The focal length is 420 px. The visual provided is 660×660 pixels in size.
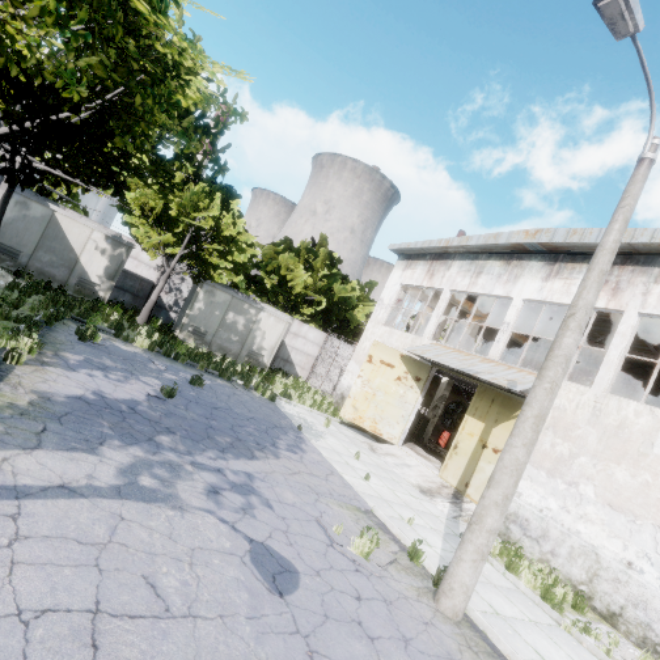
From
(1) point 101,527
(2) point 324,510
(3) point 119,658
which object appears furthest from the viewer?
(2) point 324,510

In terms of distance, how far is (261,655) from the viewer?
445cm

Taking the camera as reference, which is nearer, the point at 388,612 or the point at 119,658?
the point at 119,658

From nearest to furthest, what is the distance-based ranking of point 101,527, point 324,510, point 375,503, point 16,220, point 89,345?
point 101,527 → point 324,510 → point 375,503 → point 89,345 → point 16,220

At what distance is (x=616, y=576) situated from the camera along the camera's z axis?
1112 centimetres

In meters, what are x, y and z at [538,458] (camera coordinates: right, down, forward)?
(6.50, 4.01, 13.78)

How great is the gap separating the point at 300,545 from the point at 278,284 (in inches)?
870

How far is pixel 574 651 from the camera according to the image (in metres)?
8.38

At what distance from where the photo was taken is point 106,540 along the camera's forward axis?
16.0 ft

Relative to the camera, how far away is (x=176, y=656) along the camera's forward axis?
3918 mm

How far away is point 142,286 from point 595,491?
73.4ft

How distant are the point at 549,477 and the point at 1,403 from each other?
14.1m

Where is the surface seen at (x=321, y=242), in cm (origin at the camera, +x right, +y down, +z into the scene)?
(-66, -601, 2846)

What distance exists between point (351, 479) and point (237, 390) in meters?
6.25

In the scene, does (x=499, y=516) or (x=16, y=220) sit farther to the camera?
(x=16, y=220)

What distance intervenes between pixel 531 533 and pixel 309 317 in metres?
18.6

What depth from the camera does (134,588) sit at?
14.5 ft

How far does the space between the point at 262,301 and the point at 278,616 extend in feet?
81.6

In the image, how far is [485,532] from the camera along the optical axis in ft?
24.0

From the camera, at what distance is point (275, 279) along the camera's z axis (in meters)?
28.3

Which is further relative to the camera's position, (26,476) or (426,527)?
(426,527)

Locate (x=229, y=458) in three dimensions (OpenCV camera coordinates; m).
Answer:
(-2.22, 2.80, 9.17)

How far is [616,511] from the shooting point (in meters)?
11.6
